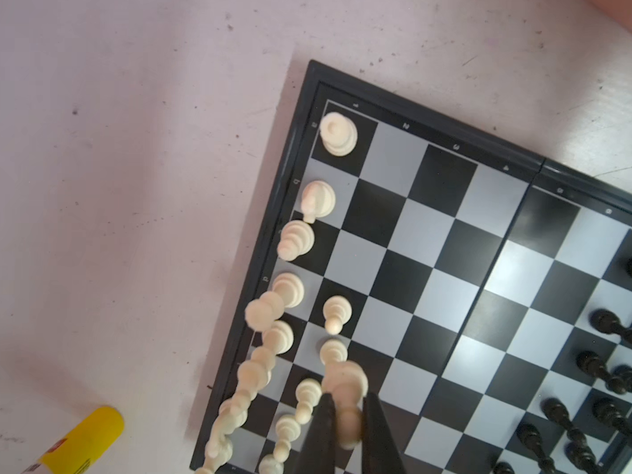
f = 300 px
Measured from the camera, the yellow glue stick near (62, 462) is 20 centimetres away.
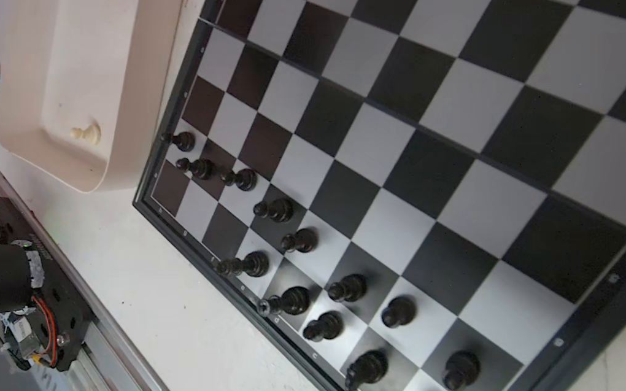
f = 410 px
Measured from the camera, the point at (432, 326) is 19 centimetres away.
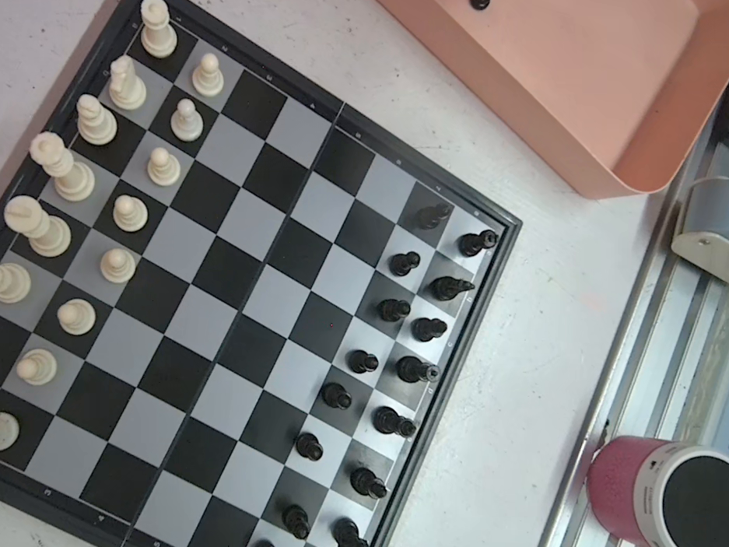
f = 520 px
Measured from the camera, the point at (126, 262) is 24 centimetres away.
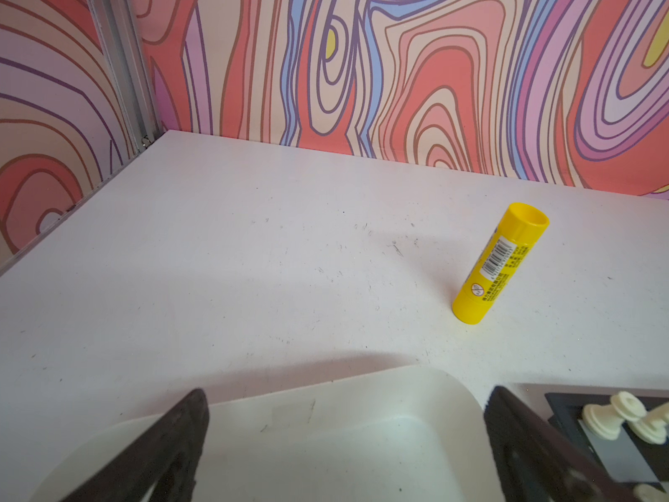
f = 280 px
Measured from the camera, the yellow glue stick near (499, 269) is 19 centimetres away.
